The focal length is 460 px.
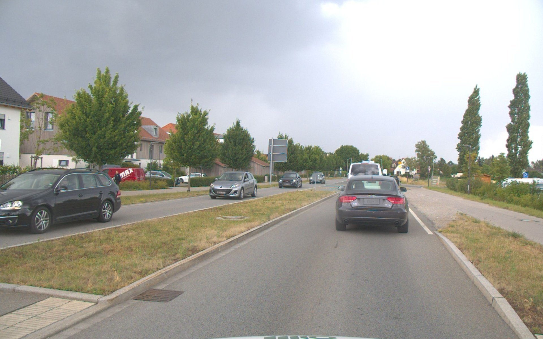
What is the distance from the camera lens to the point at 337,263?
759cm

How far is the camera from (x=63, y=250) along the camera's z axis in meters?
7.96

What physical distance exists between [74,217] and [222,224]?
12.4 ft

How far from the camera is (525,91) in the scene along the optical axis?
70174 millimetres

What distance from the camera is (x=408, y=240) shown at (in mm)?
10283

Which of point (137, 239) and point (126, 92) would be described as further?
point (126, 92)

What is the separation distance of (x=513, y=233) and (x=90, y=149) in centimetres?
2071

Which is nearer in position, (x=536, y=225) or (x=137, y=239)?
(x=137, y=239)

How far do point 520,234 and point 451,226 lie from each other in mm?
2036

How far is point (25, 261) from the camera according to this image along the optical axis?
7151 millimetres

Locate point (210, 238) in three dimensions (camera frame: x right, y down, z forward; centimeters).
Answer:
(-135, 142, 946)

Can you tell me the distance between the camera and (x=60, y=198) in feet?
36.2

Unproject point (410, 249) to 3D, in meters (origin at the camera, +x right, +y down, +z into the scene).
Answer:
(2.63, 1.55, 8.94)

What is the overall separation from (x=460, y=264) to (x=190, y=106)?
32.3 m

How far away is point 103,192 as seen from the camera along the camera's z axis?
12.8m

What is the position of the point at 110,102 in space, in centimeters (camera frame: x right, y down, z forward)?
(-902, -334, 2485)

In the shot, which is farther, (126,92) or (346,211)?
(126,92)

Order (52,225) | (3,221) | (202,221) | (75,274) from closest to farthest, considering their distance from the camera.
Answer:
(75,274), (3,221), (52,225), (202,221)

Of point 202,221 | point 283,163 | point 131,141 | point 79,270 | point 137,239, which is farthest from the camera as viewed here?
point 283,163

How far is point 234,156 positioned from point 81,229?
120 ft

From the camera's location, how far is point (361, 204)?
35.4 ft

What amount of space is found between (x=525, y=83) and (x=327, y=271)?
75.5 m

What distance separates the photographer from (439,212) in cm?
1856
